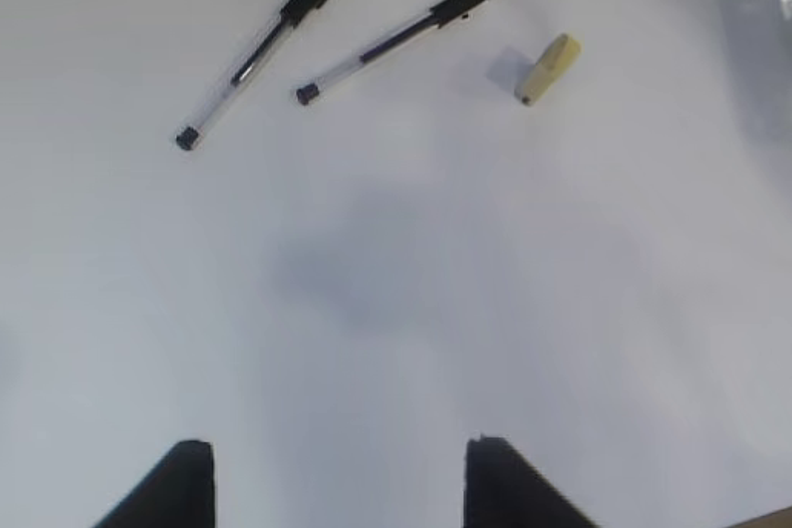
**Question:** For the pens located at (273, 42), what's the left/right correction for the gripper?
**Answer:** 3.1 cm to the left.

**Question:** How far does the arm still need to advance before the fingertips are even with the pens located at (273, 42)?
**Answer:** Approximately 28.6 cm.

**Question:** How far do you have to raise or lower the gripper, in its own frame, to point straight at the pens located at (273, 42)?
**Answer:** 5.5 cm up.

